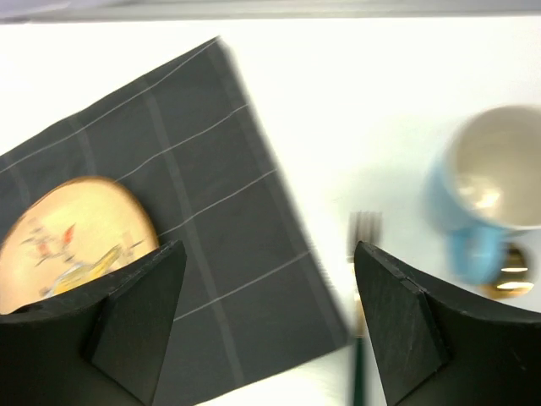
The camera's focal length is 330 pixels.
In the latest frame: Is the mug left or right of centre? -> right
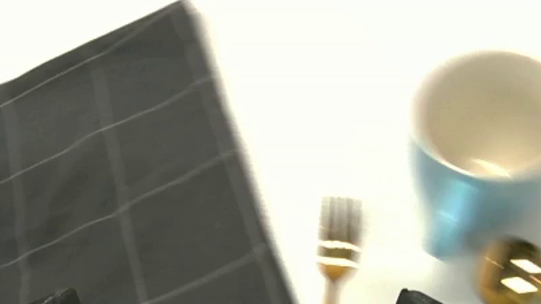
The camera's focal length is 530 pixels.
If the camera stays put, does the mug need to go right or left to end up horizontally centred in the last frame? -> left
